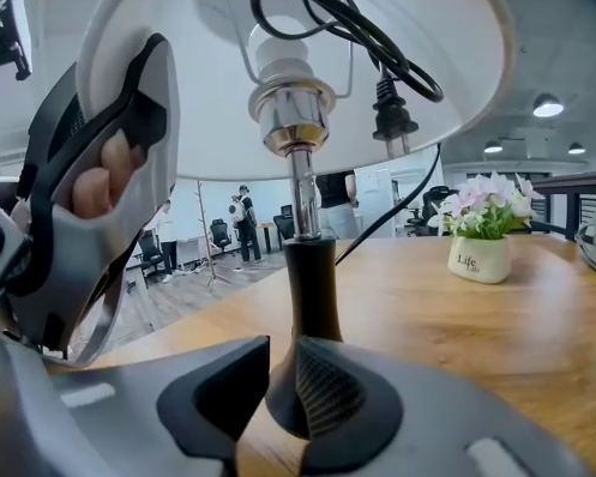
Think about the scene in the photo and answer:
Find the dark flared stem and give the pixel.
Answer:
(307,290)

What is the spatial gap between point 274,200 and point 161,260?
9.777 ft

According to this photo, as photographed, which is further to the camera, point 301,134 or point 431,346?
point 431,346

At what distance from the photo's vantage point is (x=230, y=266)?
3.61 metres

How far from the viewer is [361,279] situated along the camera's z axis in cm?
36.5

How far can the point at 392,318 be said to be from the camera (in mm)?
217

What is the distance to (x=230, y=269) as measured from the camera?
3.45m

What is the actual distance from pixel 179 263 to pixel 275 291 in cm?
420.1

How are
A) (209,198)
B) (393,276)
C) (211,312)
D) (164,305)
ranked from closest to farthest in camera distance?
(211,312)
(393,276)
(164,305)
(209,198)

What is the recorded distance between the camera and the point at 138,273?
954 millimetres

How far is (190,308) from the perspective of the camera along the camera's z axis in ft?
6.03

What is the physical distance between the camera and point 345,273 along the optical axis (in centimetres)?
41.6

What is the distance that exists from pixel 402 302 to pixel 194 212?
4716 millimetres

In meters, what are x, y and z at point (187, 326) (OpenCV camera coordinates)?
(-0.183, 0.147, 0.251)

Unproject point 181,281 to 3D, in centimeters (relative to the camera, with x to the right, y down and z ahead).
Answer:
(-215.6, 78.2, 293.0)

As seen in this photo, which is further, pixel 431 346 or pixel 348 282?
pixel 348 282

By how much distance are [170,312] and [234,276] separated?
1.30 meters

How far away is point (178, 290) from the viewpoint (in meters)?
2.46
